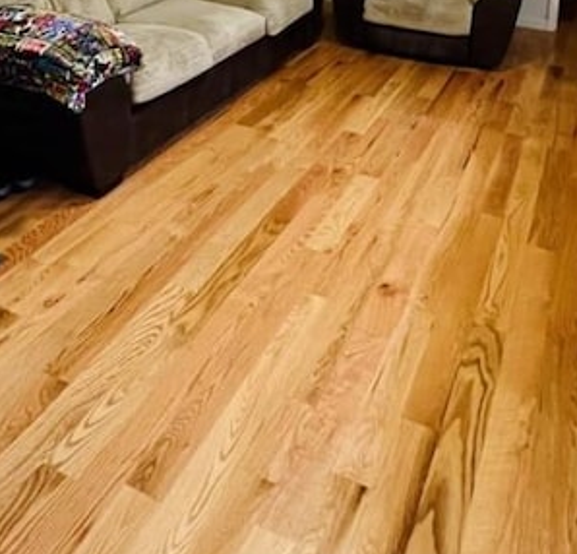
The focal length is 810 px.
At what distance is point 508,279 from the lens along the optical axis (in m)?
2.68

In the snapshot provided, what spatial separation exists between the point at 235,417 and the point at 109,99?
1533 millimetres

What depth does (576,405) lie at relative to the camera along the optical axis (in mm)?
2142

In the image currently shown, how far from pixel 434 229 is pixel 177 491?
152 centimetres

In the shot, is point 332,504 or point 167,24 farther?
point 167,24

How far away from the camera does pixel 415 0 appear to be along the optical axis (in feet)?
15.4

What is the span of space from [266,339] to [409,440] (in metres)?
0.55

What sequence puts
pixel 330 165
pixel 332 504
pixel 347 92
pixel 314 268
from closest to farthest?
pixel 332 504 < pixel 314 268 < pixel 330 165 < pixel 347 92

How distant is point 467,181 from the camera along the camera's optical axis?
11.1 ft

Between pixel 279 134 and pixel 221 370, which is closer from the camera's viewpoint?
pixel 221 370

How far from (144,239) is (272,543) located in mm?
1427

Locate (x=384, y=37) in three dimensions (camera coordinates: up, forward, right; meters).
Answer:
(1.48, 4.90, 0.59)

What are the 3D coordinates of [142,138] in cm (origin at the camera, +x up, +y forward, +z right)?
(60, 342, -62)

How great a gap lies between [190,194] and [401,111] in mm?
1407

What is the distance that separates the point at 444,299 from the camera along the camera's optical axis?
102 inches

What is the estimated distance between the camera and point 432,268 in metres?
2.75

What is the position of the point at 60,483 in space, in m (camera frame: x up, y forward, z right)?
(-0.47, 1.90, -0.52)

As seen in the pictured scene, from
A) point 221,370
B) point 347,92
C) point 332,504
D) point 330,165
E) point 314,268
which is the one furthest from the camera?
point 347,92

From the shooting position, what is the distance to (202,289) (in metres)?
2.62

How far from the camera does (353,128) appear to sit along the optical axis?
153 inches

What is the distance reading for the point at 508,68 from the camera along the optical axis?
4792mm

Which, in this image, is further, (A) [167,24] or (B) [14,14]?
(A) [167,24]

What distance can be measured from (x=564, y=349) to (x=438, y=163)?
4.54ft
